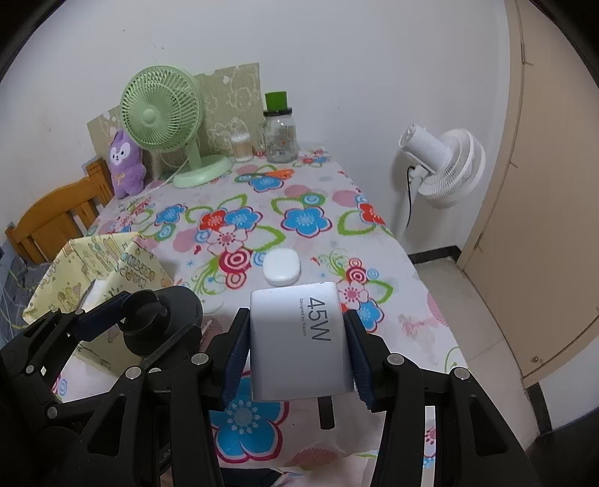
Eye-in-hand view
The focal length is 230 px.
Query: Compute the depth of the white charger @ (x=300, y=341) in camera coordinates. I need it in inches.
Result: 3.8
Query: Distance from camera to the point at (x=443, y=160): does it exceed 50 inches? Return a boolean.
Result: False
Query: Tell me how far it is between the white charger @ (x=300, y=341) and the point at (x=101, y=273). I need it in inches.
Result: 14.4
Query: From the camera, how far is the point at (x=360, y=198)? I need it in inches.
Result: 16.2
